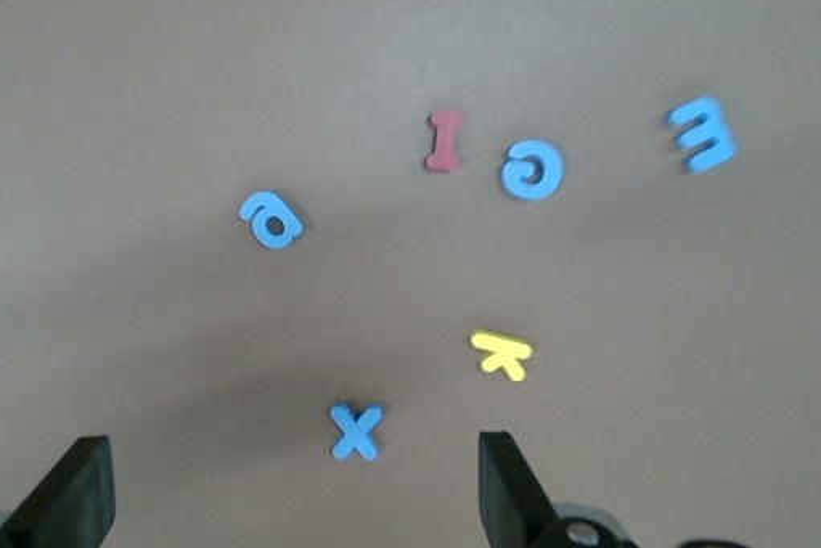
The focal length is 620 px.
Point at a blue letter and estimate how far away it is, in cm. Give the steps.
Pixel: (532, 158)
Edges: (502, 170), (563, 170)
Size in the image = 563 - 502 = 61 px
Actual size ≈ 3.3 cm
Depth = focal length * actual size / size in the image = 620 * 3.3 / 61 = 33.5 cm
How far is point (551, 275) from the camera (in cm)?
35.0
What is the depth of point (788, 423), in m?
0.356
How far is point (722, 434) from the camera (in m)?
0.358
